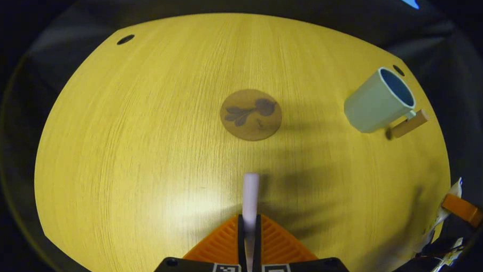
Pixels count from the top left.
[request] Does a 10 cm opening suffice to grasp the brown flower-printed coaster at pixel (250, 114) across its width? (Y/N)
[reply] Y
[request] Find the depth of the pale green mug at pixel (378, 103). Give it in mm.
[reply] Roughly 164 mm
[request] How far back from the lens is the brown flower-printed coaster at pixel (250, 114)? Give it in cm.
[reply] Roughly 20.5 cm
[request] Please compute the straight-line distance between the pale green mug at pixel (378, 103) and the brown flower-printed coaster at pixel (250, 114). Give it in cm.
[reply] Roughly 16.4 cm
